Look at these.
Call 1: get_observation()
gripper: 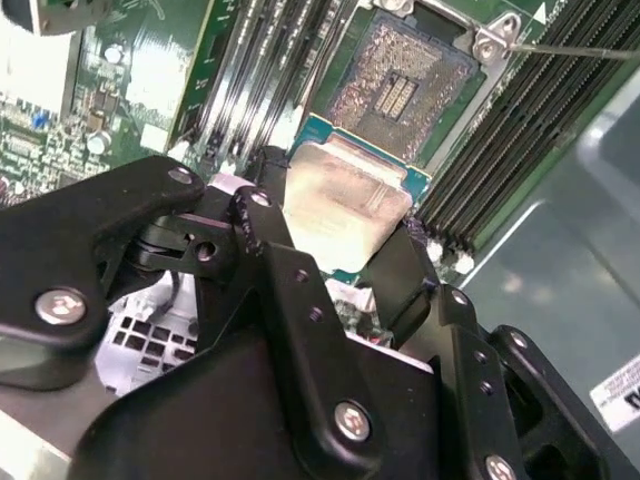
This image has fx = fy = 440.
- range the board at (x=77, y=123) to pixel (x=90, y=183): 0.151 meters.
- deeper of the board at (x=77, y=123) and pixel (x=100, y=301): The board at (x=77, y=123).
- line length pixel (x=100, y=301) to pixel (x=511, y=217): 0.223 meters.
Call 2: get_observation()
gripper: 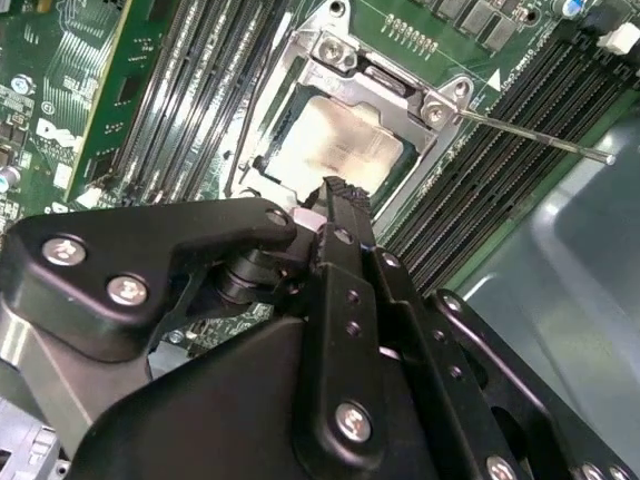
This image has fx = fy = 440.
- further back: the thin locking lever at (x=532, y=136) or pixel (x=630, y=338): The thin locking lever at (x=532, y=136).
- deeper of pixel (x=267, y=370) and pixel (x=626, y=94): Pixel (x=626, y=94).
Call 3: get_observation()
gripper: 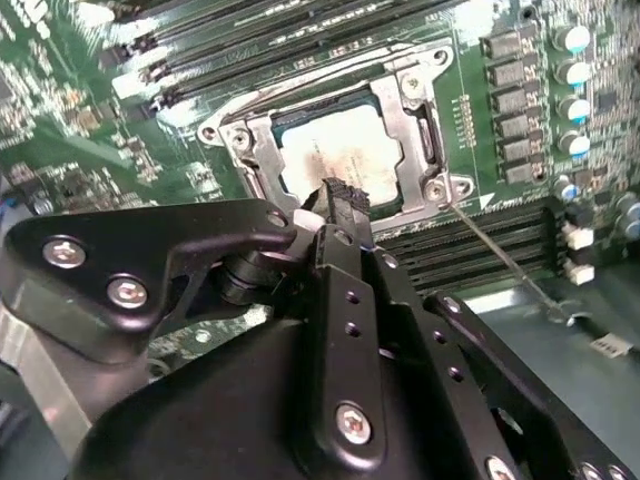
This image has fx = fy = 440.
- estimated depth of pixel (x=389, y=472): 0.066 meters.
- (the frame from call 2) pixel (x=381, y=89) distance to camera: 0.164 meters.
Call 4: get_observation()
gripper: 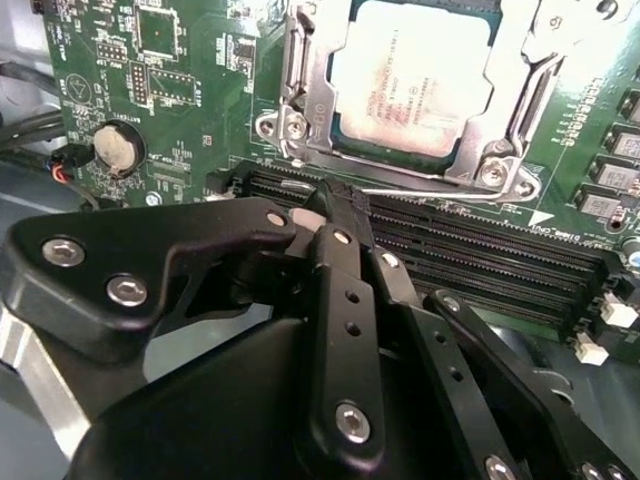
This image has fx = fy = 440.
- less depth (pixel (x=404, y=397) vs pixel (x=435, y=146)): Pixel (x=404, y=397).
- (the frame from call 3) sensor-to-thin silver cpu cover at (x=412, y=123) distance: 0.169 meters.
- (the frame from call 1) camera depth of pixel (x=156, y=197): 0.091 meters.
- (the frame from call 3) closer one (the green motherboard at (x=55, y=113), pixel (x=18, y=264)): Pixel (x=18, y=264).
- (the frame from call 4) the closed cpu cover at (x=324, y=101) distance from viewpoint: 0.147 meters.
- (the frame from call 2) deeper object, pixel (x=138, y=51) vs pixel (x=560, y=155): Pixel (x=560, y=155).
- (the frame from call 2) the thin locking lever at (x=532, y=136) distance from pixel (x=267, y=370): 0.152 meters.
